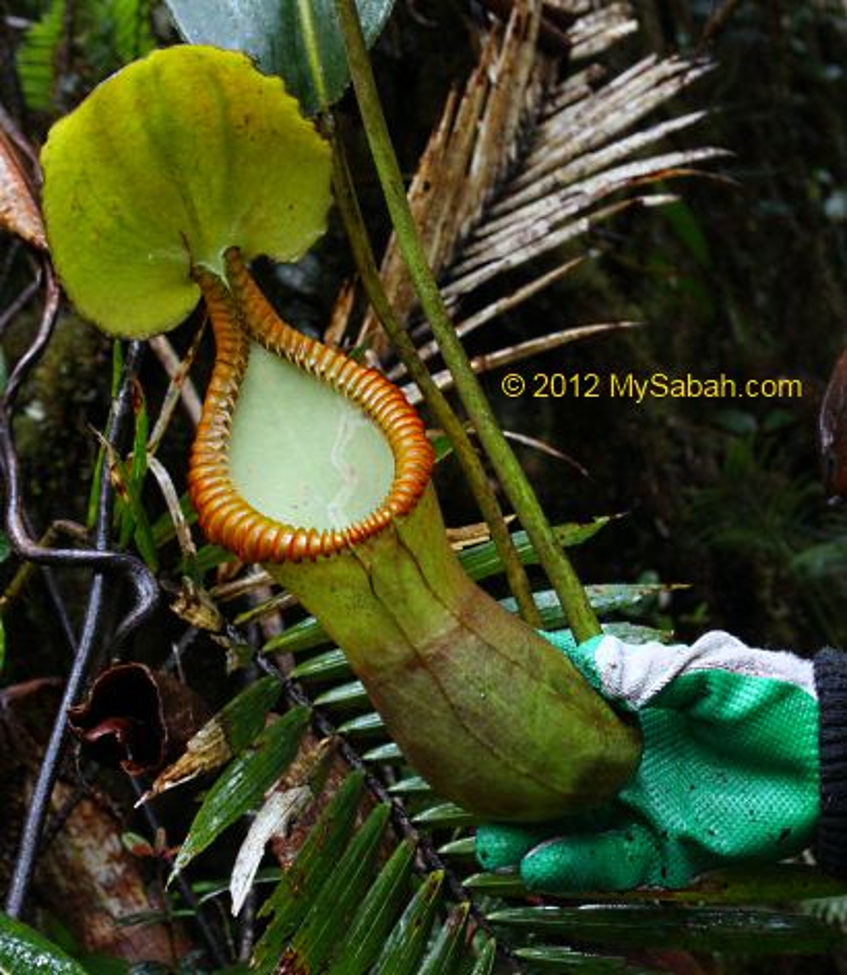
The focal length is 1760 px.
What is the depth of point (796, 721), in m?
0.711
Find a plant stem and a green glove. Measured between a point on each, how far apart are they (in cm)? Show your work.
Plant stem: at (426, 383), depth ≈ 75.0 cm
Green glove: at (684, 769), depth ≈ 73.4 cm
Offset in the image plane ≈ 19.5 cm
Depth offset = 75.0 - 73.4 = 1.6 cm
Straight-line distance = sqrt(offset in the image plane^2 + depth offset^2) = sqrt(19.5^2 + 1.6^2) = 19.6 cm
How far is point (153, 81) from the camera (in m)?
0.654
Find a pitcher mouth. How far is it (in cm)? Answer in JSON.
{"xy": [333, 372], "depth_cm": 72.6}
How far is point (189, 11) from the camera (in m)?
0.751
